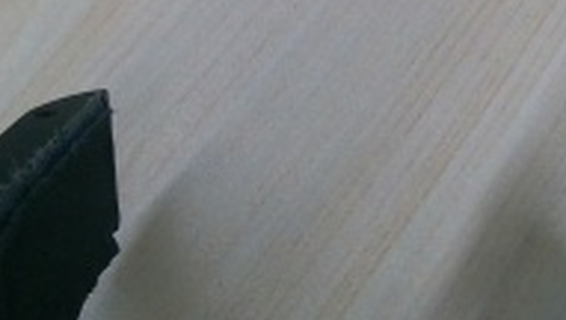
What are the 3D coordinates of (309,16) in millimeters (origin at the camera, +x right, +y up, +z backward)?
(5, 29, -127)

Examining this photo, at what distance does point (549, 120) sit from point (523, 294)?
3.3 cm

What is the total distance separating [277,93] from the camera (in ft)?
0.40

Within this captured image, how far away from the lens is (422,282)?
11.0cm

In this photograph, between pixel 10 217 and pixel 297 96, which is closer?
pixel 10 217

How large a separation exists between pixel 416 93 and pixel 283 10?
3.2cm

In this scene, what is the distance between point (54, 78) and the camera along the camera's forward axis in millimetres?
125

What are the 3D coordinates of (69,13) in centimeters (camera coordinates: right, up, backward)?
(-4.3, 3.0, -12.9)

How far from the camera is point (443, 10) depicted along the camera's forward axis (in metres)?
0.13

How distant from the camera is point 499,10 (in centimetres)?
12.6

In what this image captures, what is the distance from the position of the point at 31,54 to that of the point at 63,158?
57 millimetres

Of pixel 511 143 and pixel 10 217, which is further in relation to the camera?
pixel 511 143

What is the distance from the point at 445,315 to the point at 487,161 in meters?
0.03

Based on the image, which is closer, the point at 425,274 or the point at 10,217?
the point at 10,217

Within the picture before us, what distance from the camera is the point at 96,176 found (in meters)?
0.09

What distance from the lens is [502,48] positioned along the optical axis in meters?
0.12

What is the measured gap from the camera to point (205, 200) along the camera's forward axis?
116 millimetres

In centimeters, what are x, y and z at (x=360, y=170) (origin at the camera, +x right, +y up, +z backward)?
(1.4, -0.2, -11.6)

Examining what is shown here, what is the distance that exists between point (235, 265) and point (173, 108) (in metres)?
0.03

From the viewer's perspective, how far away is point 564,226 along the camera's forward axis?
0.367 ft
